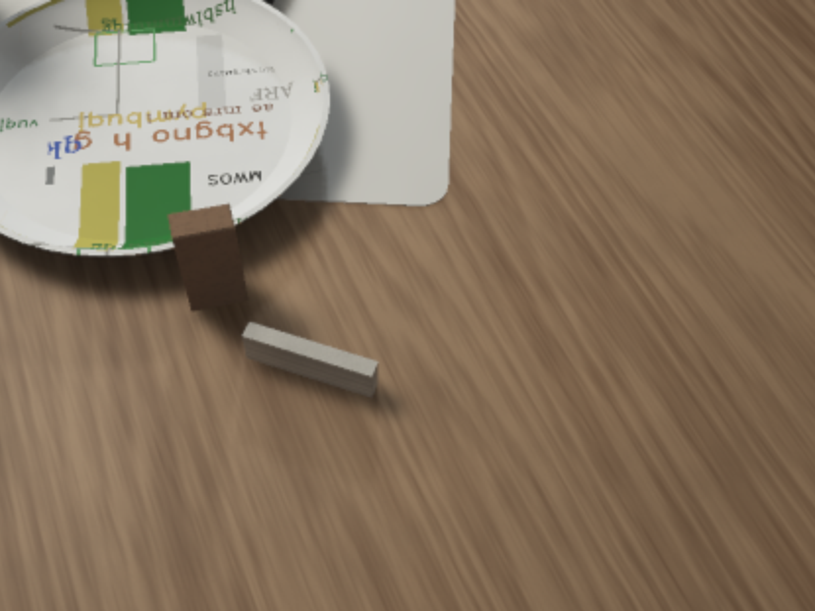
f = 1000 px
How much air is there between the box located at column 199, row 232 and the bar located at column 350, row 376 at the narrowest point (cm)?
2.4 centimeters
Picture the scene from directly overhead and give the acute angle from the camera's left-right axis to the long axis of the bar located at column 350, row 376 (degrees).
19°
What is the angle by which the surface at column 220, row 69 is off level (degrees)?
0°
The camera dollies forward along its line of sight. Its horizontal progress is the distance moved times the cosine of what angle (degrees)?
54°
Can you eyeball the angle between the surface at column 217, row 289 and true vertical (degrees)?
0°
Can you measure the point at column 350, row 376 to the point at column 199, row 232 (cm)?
8.8 centimeters
